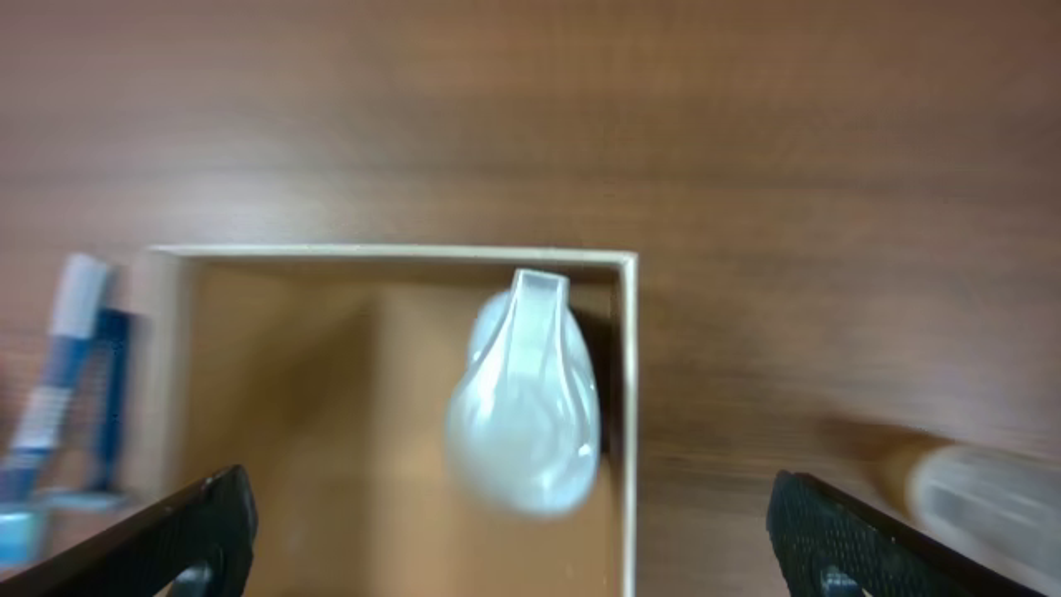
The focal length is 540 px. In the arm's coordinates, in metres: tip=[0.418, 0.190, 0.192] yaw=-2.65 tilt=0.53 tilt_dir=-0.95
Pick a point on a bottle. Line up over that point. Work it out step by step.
Bottle: pixel (524, 408)
Spot straight below the gripper: (537, 451)
Offset right in the image: about -0.003 m
Offset up in the image: about 0.012 m
Image right, in the arm's axes = (cos(yaw), sin(yaw)) = (cos(-2.65), sin(-2.65)) = (-0.882, -0.472)
Image up, in the arm's axes = (-sin(yaw), cos(yaw)) = (0.472, -0.882)
Move = offset right * image right + offset up * image up = -0.003 * (-0.882, -0.472) + 0.012 * (0.472, -0.882) = (0.008, -0.009) m
New position = tip + move = (0.418, 0.190) + (0.008, -0.009) = (0.426, 0.181) m
Distance to move = sqrt(0.008^2 + (-0.009)^2) = 0.012 m
Lined up before moving (within 0.02 m)? 0.012 < 0.02, so yes
